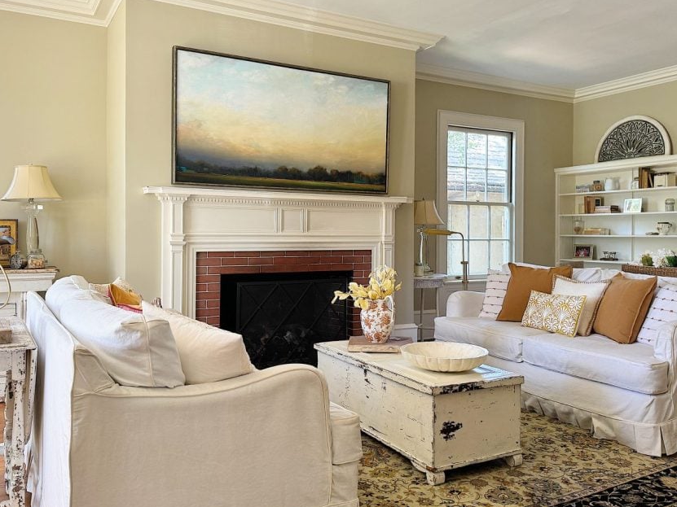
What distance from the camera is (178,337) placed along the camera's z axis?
1962 millimetres

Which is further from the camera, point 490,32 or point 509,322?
point 490,32

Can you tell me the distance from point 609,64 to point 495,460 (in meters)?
4.67

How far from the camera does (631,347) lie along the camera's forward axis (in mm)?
3261

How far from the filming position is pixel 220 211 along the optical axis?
4.30 metres

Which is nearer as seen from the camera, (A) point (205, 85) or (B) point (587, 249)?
(A) point (205, 85)

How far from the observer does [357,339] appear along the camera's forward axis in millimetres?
3414

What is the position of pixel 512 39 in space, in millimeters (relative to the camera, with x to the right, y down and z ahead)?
(1523, -1871, 5213)

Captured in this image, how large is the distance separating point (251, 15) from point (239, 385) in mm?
3388

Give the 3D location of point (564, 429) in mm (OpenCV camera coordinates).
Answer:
(1279, 994, 3353)

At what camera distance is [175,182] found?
420cm

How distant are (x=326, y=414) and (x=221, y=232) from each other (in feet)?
8.39

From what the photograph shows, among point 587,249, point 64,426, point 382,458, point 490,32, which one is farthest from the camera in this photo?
point 587,249

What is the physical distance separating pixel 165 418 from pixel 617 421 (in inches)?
95.5

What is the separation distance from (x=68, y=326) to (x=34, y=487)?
2.21ft

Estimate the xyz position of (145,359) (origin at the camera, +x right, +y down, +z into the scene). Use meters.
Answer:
(-0.57, 0.31, 1.76)

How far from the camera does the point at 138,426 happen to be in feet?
5.61

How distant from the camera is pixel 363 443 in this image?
313 cm

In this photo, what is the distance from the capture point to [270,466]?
1.88m

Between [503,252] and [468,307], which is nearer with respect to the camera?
[468,307]

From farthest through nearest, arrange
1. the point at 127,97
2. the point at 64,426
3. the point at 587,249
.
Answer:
the point at 587,249 > the point at 127,97 > the point at 64,426

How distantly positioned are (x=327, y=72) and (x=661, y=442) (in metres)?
3.39

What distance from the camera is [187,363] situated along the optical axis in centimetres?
189
